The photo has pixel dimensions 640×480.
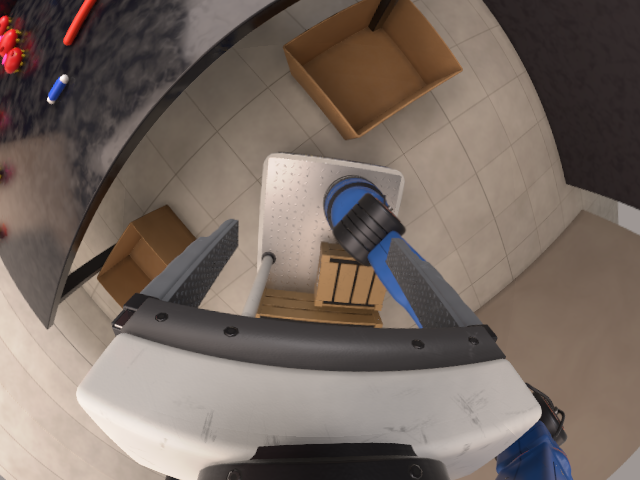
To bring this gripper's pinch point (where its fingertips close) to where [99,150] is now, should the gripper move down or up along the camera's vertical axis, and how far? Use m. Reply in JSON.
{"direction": "up", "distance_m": 0.195}

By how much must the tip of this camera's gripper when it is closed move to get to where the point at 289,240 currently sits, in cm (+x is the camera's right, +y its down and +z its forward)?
(-11.5, 0.0, 77.0)

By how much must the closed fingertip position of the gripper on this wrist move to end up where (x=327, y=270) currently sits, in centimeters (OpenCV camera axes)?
(3.1, 10.7, 67.9)

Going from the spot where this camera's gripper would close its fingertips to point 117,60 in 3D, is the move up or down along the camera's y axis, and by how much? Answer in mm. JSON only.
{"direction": "up", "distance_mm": 374}

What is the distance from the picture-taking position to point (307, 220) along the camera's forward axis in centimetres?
95.1

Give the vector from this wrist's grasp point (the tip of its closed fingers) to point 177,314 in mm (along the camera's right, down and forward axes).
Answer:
(-41, 22, -139)

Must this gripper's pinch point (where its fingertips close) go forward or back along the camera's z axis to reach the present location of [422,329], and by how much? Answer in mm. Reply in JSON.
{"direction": "back", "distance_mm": 129}

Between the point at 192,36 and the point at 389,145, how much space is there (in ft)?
3.216

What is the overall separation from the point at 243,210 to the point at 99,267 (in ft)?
2.858

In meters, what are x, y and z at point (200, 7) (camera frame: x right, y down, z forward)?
(-0.222, -0.432, 0.284)

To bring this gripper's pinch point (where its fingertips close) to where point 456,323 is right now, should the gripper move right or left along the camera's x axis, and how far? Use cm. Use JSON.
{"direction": "right", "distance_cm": 6.9}

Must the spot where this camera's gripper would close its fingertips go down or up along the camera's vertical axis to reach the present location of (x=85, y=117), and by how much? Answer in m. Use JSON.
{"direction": "up", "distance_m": 0.276}

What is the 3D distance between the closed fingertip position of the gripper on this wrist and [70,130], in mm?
656

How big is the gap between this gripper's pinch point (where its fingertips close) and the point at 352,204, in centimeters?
49.4

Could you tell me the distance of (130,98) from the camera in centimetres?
33.9

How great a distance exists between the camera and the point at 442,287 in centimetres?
13.2

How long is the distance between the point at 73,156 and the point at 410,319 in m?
1.760

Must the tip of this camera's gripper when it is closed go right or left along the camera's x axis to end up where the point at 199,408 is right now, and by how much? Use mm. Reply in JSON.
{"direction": "left", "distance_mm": 22}

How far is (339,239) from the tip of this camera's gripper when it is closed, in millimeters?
378

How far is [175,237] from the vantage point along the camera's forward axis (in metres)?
1.091
